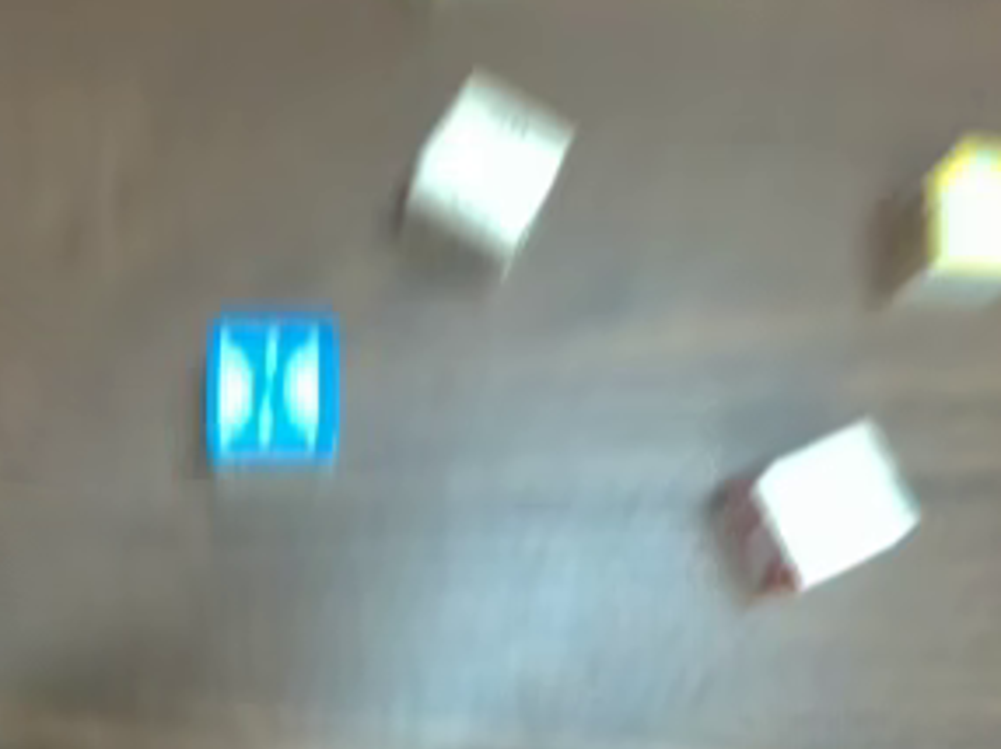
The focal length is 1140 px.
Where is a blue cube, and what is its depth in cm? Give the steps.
Pixel: (271, 362)
Edge pixels: (208, 390), (337, 390)
Size in pixels = 337 - 208 = 129 px
Real size ≈ 3.1 cm
Distance = focal length × real size / size in pixels = 1140 × 3.1 / 129 = 27.4 cm
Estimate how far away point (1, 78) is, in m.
0.315
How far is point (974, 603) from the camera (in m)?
0.316
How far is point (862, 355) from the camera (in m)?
0.331
